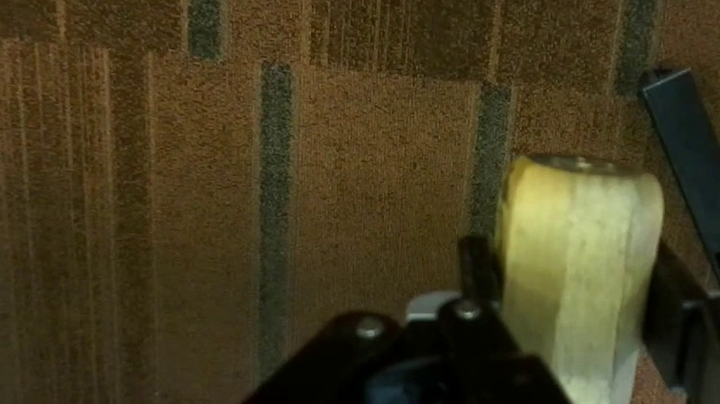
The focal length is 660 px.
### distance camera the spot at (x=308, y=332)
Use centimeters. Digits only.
112.0

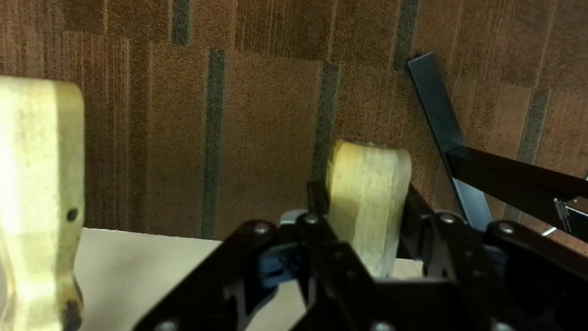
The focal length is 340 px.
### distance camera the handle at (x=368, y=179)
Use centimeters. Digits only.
13.9

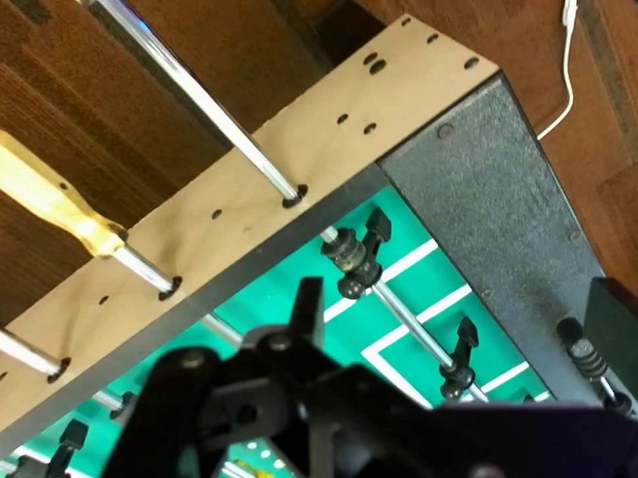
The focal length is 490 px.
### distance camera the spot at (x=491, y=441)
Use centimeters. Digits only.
8.3

